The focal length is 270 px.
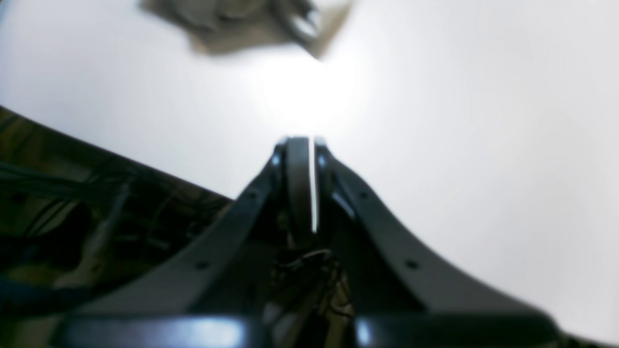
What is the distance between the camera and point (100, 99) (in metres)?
0.263

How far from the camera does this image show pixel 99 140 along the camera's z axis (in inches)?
9.96

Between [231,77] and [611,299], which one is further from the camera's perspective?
[231,77]

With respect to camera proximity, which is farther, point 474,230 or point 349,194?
point 474,230

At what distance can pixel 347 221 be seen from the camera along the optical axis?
3.22 inches

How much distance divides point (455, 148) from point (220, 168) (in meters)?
0.188

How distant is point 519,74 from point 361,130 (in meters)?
0.126

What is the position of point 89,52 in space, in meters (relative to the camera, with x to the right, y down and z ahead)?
(-0.235, -0.130, 0.278)

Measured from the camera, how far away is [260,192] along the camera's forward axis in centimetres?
8.5

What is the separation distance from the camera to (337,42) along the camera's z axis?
9.08 inches

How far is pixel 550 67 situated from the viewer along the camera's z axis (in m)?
0.197

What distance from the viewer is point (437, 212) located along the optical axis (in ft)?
0.620

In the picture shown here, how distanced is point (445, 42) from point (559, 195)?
0.140 metres

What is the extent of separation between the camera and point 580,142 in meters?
0.182

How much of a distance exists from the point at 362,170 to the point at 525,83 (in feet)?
0.456

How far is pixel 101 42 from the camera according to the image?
278 mm

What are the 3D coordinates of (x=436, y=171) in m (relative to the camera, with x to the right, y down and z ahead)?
(0.094, -0.002, 0.196)

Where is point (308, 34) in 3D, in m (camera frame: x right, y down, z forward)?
(-0.002, -0.124, 0.233)

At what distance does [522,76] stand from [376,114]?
111 mm

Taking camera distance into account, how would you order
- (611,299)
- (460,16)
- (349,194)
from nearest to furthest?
(349,194)
(611,299)
(460,16)

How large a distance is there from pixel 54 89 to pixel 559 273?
0.471 metres

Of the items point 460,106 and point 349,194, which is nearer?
point 349,194

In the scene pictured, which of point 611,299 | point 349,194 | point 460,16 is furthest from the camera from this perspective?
point 460,16
